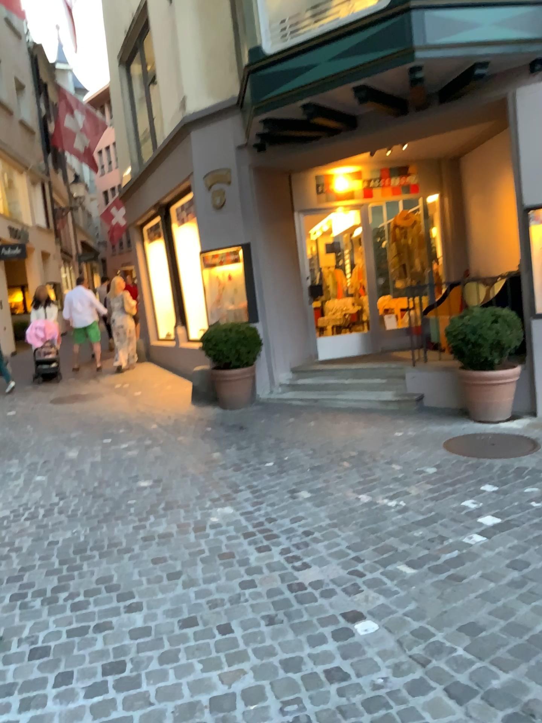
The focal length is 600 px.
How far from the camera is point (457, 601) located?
2.56m

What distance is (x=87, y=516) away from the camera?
3.96m

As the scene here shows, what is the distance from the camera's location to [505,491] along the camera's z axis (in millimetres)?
3814

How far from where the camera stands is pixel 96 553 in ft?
11.0

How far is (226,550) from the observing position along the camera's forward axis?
10.7ft

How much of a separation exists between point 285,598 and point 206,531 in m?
0.97

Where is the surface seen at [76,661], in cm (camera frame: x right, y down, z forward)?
(-76, 120, 235)

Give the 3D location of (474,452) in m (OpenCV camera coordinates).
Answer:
(1.60, 0.77, 4.71)

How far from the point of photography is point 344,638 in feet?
7.80

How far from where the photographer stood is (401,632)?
2377 mm

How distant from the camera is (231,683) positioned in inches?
85.0

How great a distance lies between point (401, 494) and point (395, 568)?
3.42 ft

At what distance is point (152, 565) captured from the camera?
3.15 meters

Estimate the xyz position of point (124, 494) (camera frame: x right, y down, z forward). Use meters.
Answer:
(-1.06, 1.02, 4.39)

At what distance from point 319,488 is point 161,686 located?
2136mm
